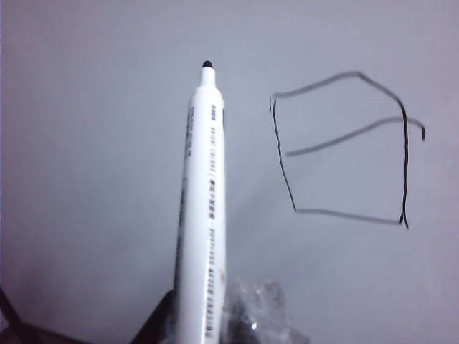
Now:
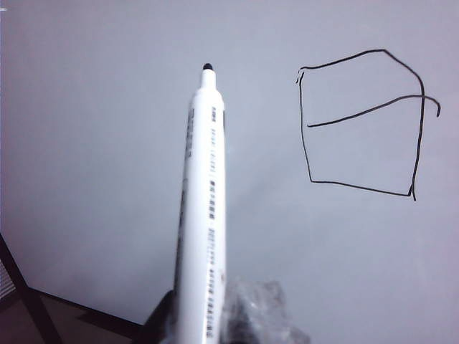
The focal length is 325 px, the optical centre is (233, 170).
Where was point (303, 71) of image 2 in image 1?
[275, 98]
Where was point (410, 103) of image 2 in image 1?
[392, 128]
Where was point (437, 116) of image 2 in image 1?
[423, 140]
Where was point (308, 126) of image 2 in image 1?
[287, 155]
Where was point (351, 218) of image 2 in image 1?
[341, 248]
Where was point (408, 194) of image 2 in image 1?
[399, 221]
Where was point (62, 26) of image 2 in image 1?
[25, 63]
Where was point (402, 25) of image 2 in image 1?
[376, 46]
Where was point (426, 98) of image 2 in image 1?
[408, 122]
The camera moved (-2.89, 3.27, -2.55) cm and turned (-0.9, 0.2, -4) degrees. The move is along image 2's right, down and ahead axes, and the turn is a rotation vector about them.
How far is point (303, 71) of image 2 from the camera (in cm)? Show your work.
Same point in image 1: (275, 98)
Lens distortion: small
Without the rotation = (275, 98) rotated by (0.9, -0.2, 4) degrees = (279, 96)
Disparity in y = 96 - 71 = 25 px
Pixels from centre = 96 - 170 = -74 px
Depth = (focal length · move down - pixels from centre · move ahead) / disparity = (325 · 3.27 - (-74) · (-2.55)) / 25 = (1062.75 - 188.7) / 25 = 874.05 / 25 = 35.0 cm
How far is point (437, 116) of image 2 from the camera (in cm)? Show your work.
Same point in image 1: (423, 140)
Lens distortion: small
Without the rotation = (423, 140) rotated by (0.9, -0.2, 4) degrees = (424, 148)
Disparity in y = 148 - 116 = 32 px
Pixels from centre = 148 - 170 = -22 px
Depth = (focal length · move down - pixels from centre · move ahead) / disparity = (325 · 3.27 - (-22) · (-2.55)) / 32 = (1062.75 - 56.1) / 32 = 1006.65 / 32 = 31.5 cm
